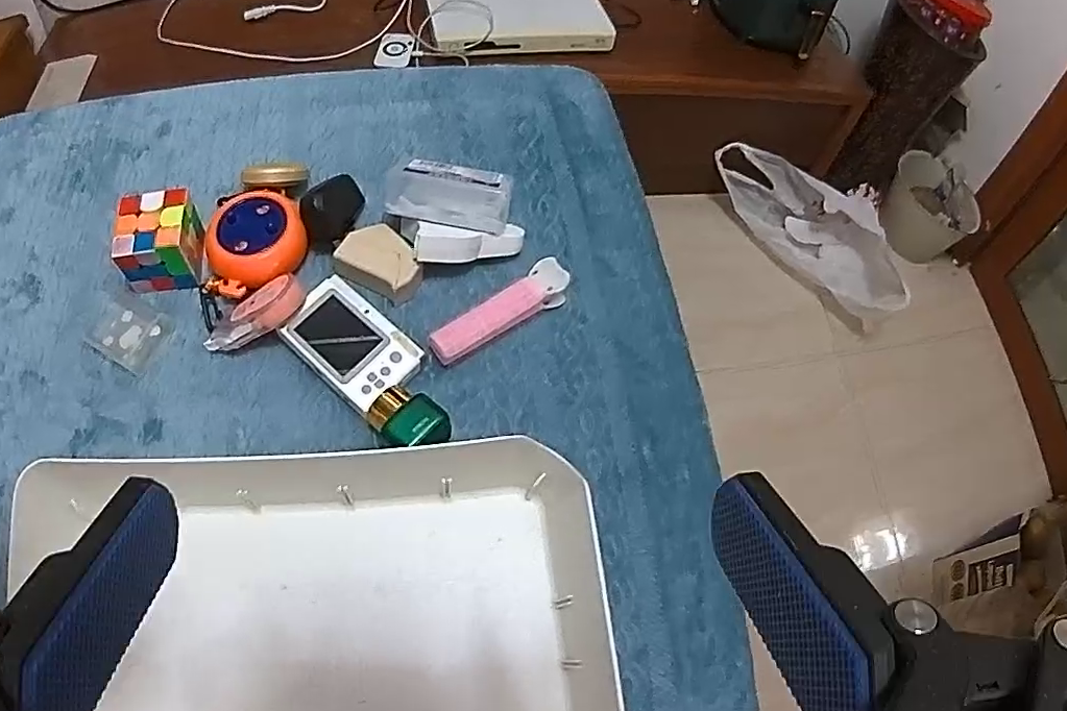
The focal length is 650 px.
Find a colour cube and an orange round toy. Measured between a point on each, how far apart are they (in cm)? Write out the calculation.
Colour cube: at (155, 229), depth ~ 42.0 cm
Orange round toy: at (255, 239), depth ~ 43.9 cm
Gap across the image ~ 7.0 cm
Depth gap = 43.9 - 42.0 = 1.9 cm
Total distance = sqrt(gap across the image**2 + depth gap**2) = sqrt(7.0**2 + 1.9**2) = 7.3 cm
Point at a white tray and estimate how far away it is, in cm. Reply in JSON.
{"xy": [364, 700], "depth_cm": 31.5}
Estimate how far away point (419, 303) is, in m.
0.454
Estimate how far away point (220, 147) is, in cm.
52.9
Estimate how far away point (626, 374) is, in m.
0.426
